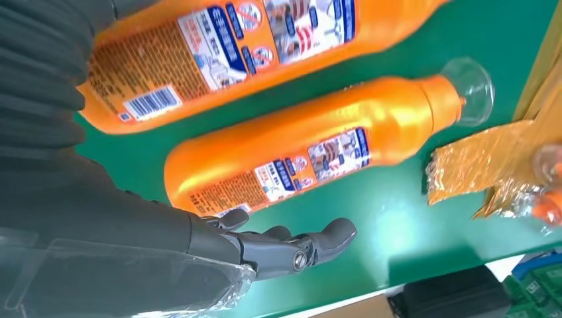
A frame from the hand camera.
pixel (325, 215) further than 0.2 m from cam Yes.
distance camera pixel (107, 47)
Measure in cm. About 15.3 cm.
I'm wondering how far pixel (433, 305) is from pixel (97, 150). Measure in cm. Close to 72.9 cm.
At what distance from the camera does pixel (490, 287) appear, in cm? About 63.2 cm from the camera.
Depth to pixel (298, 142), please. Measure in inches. Close to 9.4 in.
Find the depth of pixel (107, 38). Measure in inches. It's 6.0 in away.
